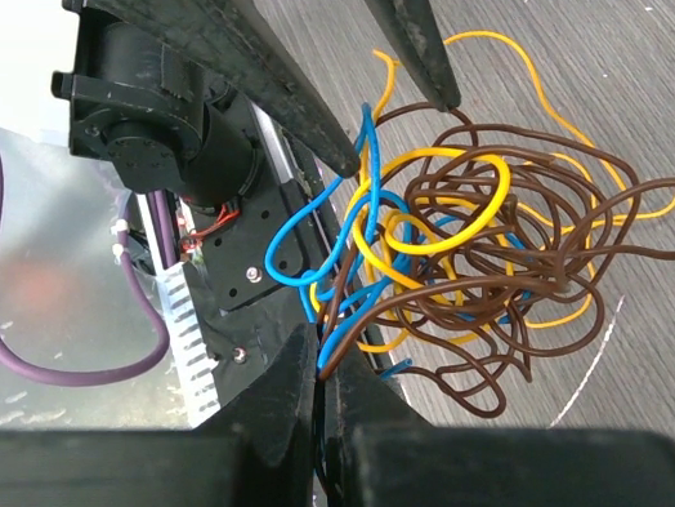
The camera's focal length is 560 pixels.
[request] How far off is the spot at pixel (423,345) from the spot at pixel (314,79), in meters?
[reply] Best guess: 0.209 m.
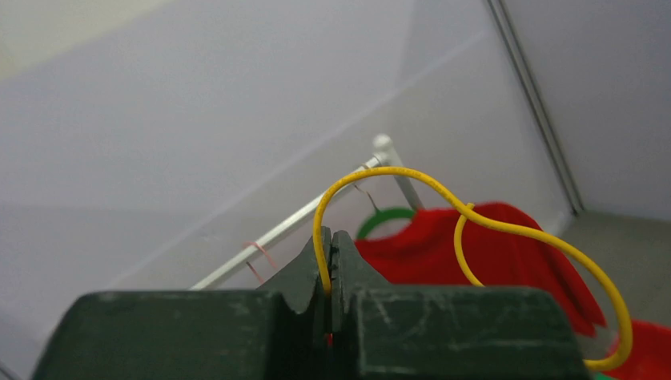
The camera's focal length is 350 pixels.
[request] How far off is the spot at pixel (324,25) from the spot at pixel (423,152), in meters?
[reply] Best guess: 0.354 m.
